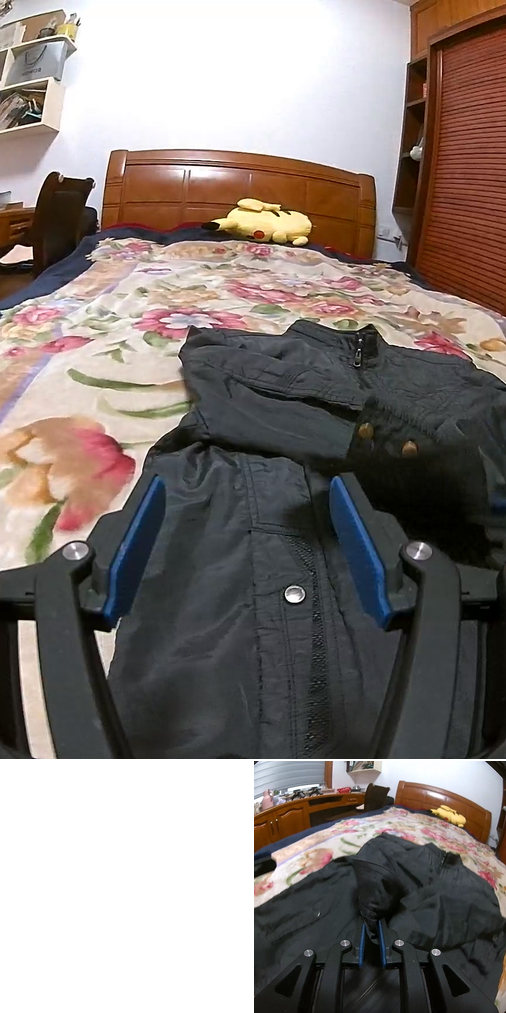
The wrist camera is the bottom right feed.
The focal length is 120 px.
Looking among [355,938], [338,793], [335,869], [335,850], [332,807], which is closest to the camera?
[355,938]

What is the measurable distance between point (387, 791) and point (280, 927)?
1.635 m

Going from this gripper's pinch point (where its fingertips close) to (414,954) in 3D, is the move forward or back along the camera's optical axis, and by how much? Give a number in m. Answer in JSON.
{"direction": "back", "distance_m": 0.063}

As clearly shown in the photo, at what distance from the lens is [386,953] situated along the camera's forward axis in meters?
0.070

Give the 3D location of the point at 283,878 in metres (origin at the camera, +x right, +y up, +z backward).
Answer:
(-0.276, 0.027, -0.259)

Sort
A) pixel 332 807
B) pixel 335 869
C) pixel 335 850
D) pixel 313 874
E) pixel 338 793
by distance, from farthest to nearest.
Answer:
pixel 338 793 > pixel 332 807 > pixel 335 850 > pixel 335 869 > pixel 313 874

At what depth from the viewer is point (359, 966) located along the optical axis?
6.2cm

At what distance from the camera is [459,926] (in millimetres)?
166

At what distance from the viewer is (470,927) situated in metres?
0.162

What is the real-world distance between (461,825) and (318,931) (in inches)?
63.91

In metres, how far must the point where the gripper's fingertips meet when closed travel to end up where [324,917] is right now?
0.105

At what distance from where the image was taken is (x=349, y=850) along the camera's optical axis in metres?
0.395

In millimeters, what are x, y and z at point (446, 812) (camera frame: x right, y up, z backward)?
(830, 908, -1079)

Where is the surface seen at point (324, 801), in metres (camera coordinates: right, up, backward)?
(-0.618, 1.002, -0.997)

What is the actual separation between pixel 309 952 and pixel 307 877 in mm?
232

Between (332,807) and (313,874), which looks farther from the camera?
(332,807)

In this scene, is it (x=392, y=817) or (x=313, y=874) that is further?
(x=392, y=817)

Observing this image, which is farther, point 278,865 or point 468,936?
point 278,865

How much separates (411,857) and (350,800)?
5.015 feet

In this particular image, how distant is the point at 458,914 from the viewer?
0.176 meters

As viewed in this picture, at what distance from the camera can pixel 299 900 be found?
202mm

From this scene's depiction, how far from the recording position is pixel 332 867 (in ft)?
0.934

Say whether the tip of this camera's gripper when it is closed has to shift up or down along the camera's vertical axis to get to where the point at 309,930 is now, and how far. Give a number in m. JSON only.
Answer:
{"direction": "down", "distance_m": 0.032}

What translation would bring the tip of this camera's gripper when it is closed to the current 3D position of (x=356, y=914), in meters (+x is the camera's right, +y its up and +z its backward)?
(-0.031, -0.007, -0.064)

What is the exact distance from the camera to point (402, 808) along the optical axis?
128.4 centimetres

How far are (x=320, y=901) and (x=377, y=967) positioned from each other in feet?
0.533

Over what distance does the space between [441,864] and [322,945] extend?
409 mm
